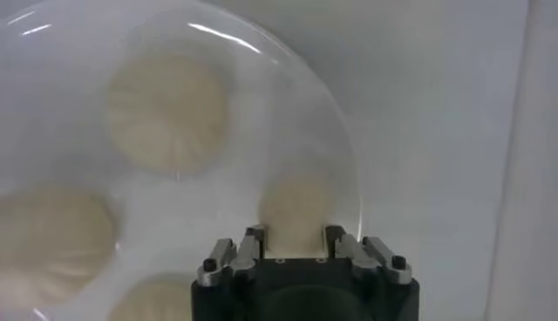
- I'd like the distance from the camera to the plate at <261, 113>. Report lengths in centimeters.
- 23.1 centimeters
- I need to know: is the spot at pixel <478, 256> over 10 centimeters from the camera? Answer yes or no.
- yes
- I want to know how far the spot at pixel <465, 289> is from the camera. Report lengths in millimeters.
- 307 millimeters
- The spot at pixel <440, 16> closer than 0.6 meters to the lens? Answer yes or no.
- yes
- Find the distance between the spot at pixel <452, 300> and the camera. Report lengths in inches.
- 12.0 inches
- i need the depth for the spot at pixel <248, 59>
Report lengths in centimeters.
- 21.6 centimeters
